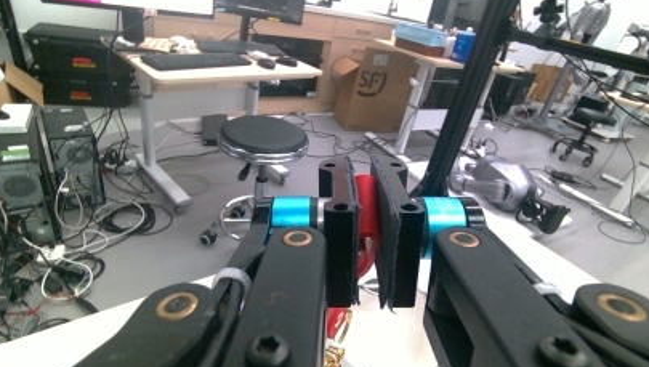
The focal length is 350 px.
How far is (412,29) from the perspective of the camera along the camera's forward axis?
2.195 meters

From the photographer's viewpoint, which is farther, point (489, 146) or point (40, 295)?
point (489, 146)

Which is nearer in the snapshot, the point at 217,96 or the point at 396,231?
the point at 396,231

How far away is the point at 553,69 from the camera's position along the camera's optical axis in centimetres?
389.1

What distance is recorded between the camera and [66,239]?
130.9 cm

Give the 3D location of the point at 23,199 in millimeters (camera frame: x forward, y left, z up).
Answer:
(1164, 1004, -54)

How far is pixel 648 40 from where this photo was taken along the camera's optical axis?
3516mm

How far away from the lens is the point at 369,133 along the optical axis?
2.826 meters

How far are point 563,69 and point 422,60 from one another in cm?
264.5

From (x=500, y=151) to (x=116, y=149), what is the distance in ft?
9.559

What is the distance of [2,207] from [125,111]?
1.366 meters

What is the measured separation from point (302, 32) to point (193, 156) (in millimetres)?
1271

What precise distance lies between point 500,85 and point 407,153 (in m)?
1.955

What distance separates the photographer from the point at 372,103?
2766 millimetres

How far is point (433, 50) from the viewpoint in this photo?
7.087 ft

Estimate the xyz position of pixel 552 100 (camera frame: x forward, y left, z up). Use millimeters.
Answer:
(3850, -2562, 937)

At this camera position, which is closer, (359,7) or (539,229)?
(539,229)

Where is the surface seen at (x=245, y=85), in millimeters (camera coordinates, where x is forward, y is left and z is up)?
(1923, 432, 539)

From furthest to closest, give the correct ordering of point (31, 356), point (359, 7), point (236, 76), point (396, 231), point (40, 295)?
1. point (359, 7)
2. point (236, 76)
3. point (40, 295)
4. point (31, 356)
5. point (396, 231)

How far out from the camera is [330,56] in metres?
2.808

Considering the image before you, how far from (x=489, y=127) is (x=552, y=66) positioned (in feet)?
3.822

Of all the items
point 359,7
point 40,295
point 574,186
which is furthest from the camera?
point 359,7

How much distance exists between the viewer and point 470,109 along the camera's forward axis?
141.7 centimetres
